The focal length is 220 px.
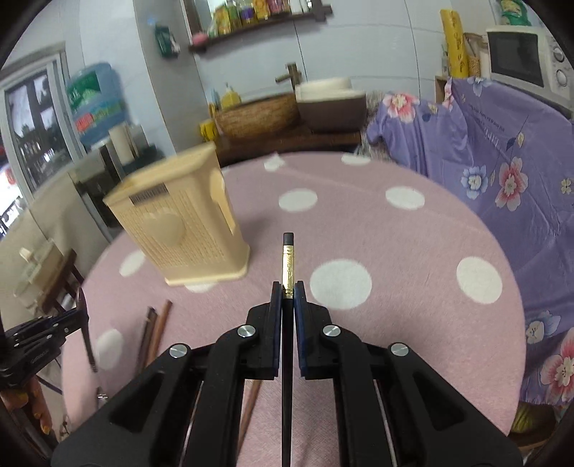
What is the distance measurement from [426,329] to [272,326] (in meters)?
0.17

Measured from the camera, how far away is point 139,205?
197mm

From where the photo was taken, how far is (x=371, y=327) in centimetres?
18.7

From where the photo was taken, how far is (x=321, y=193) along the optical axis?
1.281ft

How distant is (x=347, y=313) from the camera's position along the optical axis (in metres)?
0.21

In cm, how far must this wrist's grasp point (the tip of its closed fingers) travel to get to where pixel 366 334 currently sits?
10.9

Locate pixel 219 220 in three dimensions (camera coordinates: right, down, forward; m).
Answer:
(-0.072, -0.012, 0.224)

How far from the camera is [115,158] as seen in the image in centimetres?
68.4

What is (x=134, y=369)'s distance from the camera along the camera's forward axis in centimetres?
18.3

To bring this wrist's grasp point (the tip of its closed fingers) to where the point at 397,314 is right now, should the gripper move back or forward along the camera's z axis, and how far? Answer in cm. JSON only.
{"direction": "forward", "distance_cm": 6.0}

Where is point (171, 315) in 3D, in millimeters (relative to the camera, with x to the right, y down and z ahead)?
(-151, 109, 245)

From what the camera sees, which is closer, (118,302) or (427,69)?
(118,302)

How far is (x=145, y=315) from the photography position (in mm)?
250

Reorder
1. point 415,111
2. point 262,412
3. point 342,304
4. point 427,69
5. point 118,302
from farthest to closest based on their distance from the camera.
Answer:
point 427,69
point 415,111
point 118,302
point 342,304
point 262,412

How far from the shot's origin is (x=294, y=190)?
16.34 inches

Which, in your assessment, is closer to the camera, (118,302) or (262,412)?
(262,412)

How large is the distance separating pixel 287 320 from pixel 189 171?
149 millimetres

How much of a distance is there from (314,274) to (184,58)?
1281 millimetres

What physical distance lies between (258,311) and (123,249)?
470 mm

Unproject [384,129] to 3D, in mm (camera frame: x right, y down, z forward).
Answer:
(306, -321, 594)

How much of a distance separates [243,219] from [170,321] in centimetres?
20.8

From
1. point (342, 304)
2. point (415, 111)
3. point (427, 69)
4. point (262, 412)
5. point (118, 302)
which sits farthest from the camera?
point (427, 69)

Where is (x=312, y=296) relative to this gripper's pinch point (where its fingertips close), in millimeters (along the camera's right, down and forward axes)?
(27, 34, 103)

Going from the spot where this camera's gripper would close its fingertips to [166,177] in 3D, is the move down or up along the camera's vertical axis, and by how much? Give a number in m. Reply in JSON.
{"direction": "up", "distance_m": 0.087}

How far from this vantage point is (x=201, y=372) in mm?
63

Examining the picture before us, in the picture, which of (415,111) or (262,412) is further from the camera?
(415,111)

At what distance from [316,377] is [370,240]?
0.773 feet
